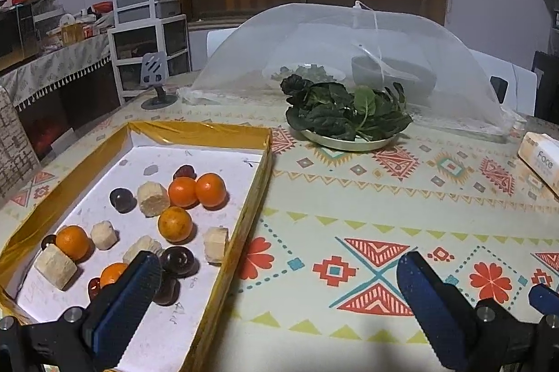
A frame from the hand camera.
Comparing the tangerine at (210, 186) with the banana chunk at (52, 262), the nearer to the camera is the banana chunk.
